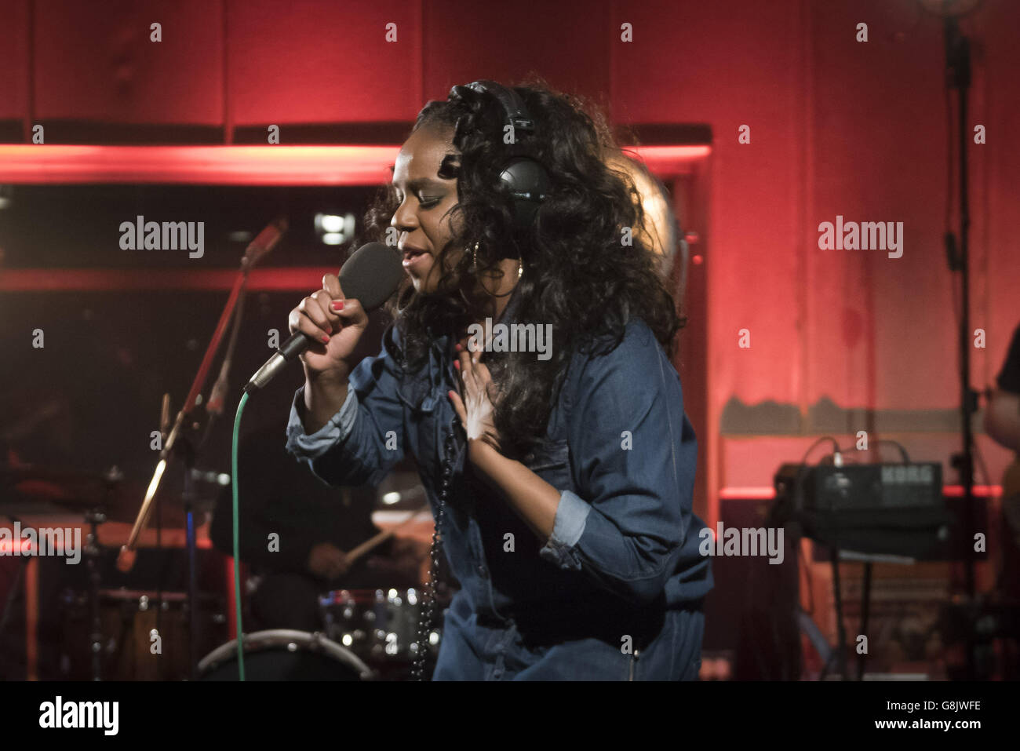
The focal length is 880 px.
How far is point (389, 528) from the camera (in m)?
2.984
